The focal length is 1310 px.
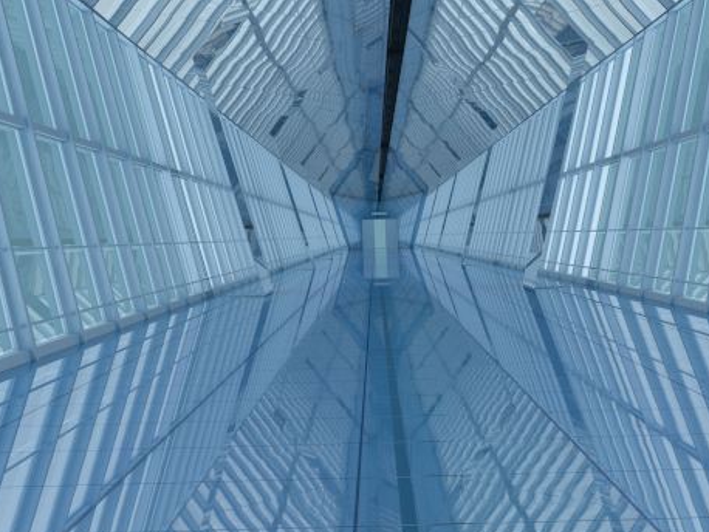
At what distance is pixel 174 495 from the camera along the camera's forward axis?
19.0 ft

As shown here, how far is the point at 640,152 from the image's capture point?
2274cm

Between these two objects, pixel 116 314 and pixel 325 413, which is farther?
pixel 116 314

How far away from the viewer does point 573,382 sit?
9.41 meters

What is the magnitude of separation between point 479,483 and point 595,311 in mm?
11579

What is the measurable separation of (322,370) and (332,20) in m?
7.73

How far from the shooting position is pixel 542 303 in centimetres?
1934

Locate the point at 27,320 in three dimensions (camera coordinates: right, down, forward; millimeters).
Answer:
(-2895, 448, 12377)

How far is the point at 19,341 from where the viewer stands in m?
12.4

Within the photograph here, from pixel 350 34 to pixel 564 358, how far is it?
8.37m

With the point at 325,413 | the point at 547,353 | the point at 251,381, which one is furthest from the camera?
the point at 547,353

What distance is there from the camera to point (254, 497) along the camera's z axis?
5709 mm

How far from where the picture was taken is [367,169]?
189 ft

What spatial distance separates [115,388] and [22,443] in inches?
98.0

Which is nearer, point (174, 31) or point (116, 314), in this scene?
point (116, 314)

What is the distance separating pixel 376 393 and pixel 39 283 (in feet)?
58.8

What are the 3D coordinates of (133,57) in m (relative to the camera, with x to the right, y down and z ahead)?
(-4.07, -3.67, 24.34)

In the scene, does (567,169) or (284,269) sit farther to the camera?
(284,269)

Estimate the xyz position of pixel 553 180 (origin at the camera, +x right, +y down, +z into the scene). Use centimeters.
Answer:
(373, -157, 2553)

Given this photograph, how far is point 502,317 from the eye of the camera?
1651 cm

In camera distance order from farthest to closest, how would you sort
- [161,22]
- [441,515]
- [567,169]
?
[567,169] → [161,22] → [441,515]

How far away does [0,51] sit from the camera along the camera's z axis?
14369 millimetres

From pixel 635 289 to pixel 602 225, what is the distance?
62.0 ft
